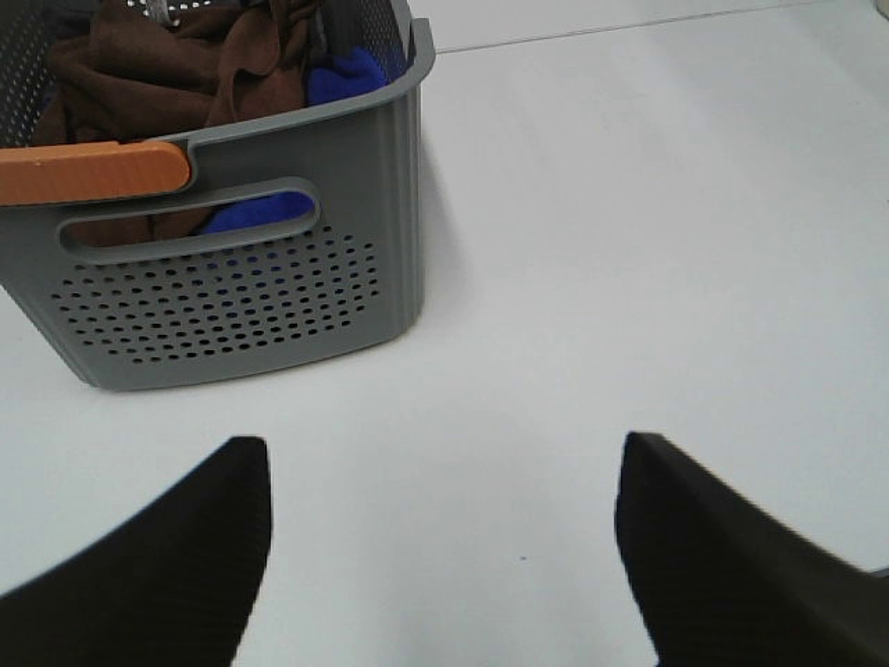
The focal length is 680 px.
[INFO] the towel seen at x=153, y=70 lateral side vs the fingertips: Left
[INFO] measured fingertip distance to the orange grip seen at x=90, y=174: 23.9 centimeters
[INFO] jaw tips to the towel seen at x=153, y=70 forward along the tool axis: 37.2 centimeters
